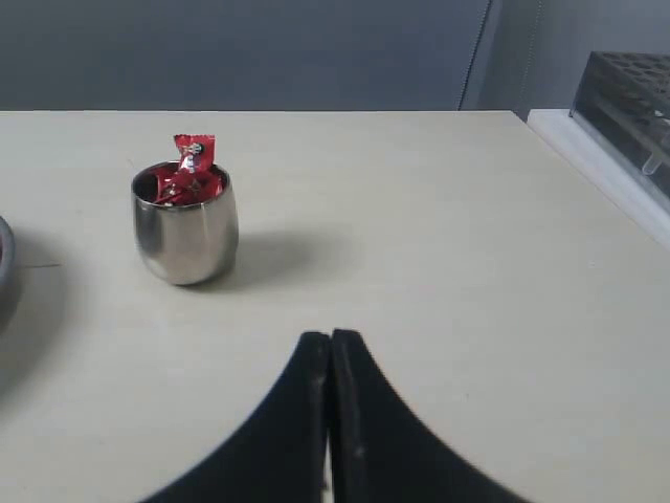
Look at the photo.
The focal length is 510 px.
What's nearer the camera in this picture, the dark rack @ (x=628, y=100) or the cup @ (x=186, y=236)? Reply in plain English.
Looking at the dark rack @ (x=628, y=100) and the cup @ (x=186, y=236), the camera sits closer to the cup.
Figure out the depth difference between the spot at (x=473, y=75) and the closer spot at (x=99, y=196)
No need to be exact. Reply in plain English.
Behind the spot at (x=99, y=196), at a greater camera distance, sits the spot at (x=473, y=75), by 23 in.
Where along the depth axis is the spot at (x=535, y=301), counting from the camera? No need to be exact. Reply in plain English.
The scene depth at the spot at (x=535, y=301) is 16 in.
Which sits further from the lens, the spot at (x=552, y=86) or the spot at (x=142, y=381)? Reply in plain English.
Out of the spot at (x=142, y=381) and the spot at (x=552, y=86), the one further from the camera is the spot at (x=552, y=86).
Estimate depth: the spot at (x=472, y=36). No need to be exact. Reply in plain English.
From the look of it, the spot at (x=472, y=36) is 40 in from the camera.
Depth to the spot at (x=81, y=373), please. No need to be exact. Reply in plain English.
The distance from the camera to the spot at (x=81, y=373) comes out to 13 in.
